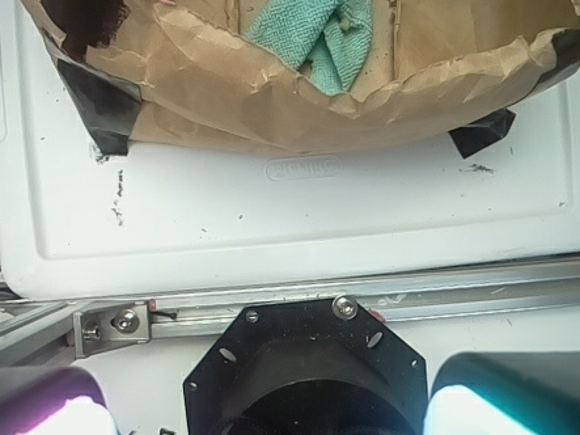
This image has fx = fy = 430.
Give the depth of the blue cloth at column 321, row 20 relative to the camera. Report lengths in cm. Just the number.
26.3
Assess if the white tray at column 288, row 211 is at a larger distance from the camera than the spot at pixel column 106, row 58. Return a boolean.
True
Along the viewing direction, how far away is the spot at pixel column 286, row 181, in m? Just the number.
0.292
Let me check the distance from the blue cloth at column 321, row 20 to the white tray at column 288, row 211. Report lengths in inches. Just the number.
4.7
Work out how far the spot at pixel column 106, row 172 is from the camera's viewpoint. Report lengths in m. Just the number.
0.289
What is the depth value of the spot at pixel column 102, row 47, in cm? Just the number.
17.3
